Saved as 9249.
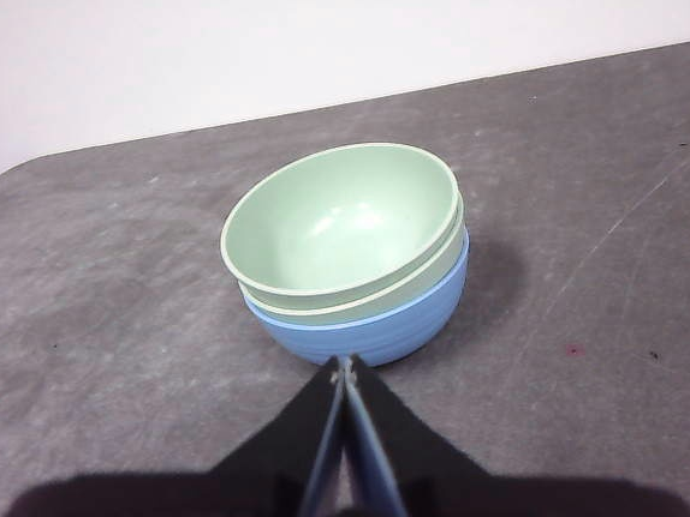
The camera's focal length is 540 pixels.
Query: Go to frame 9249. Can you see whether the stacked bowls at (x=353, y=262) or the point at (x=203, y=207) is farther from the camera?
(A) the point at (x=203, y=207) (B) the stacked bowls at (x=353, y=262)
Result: (A)
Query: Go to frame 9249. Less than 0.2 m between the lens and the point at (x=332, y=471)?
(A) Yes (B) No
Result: (A)
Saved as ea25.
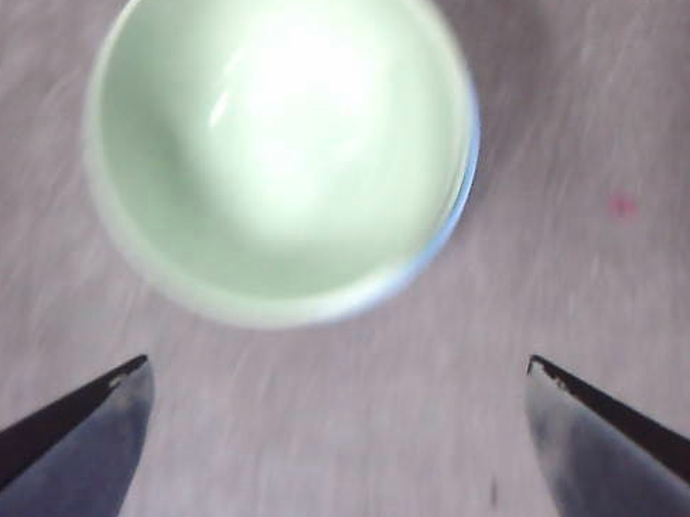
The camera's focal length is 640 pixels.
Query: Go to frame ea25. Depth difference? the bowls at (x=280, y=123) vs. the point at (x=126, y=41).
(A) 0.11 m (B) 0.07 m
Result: (B)
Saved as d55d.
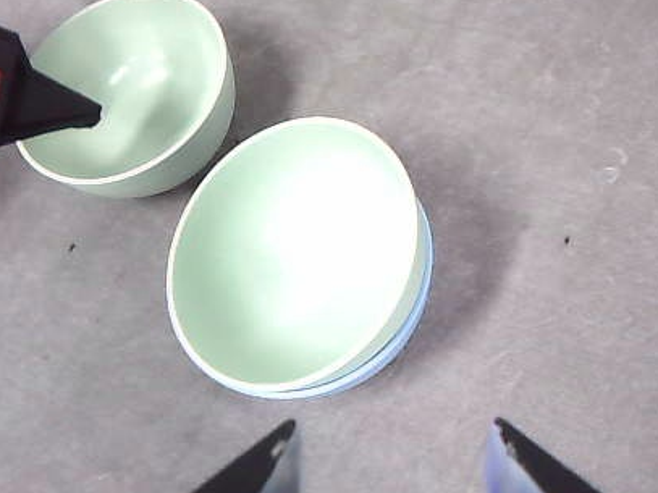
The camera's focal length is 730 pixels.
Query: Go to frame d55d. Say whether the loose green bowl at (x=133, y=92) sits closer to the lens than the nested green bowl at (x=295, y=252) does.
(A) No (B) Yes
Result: (A)
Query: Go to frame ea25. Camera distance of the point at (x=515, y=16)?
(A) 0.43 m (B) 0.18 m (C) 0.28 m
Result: (C)
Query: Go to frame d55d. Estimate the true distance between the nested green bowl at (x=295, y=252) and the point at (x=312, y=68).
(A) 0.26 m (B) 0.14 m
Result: (B)
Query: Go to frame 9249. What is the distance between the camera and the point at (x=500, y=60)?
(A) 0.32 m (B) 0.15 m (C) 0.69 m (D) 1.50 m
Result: (C)
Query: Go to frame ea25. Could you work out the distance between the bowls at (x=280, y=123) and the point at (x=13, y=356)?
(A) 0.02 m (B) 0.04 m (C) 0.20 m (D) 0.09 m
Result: (C)
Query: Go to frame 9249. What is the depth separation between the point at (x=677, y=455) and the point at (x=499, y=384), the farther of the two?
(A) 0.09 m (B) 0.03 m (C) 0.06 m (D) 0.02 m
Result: (C)
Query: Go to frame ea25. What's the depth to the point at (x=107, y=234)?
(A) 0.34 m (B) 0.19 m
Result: (A)
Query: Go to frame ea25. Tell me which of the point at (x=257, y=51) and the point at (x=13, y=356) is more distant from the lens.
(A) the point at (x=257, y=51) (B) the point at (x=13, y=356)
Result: (B)
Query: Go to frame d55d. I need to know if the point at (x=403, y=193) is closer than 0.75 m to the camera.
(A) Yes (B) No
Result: (A)
